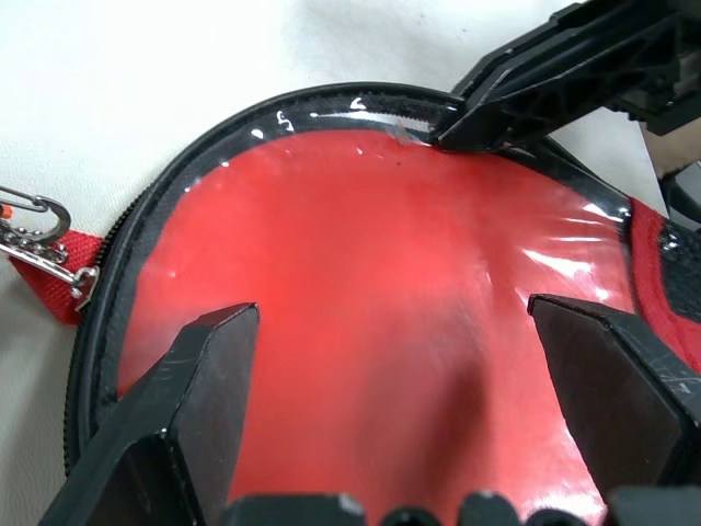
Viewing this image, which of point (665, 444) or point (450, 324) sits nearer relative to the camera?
point (665, 444)

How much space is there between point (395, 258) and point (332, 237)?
1.9 centimetres

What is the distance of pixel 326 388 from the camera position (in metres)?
0.105

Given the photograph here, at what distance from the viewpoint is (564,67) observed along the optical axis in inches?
4.71

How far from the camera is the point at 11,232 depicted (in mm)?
95

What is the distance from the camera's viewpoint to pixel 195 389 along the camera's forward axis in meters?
0.065

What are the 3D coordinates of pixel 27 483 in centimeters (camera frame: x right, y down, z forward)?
(-6.3, 4.3, 8.3)

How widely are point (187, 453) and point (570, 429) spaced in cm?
7.3

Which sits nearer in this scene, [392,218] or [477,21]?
[392,218]

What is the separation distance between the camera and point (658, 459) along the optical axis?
6.2 cm

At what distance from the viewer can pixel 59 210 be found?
4.10 inches

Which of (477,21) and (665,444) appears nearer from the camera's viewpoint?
(665,444)

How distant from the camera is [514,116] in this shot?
139 millimetres

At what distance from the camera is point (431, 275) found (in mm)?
126

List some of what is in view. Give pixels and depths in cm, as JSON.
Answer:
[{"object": "case", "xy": [385, 275], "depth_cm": 12.3}]

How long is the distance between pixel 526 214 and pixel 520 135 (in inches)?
1.07

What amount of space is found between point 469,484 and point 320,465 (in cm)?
3.6

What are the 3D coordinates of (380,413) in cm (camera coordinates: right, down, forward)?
(0.7, 3.6, 10.5)
